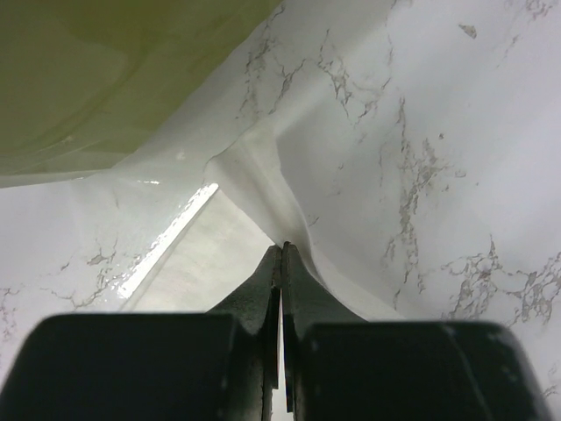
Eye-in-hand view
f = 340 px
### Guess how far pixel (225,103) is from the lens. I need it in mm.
205 mm

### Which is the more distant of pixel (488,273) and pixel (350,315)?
pixel (488,273)

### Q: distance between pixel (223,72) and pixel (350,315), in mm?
173 mm

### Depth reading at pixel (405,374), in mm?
31 mm

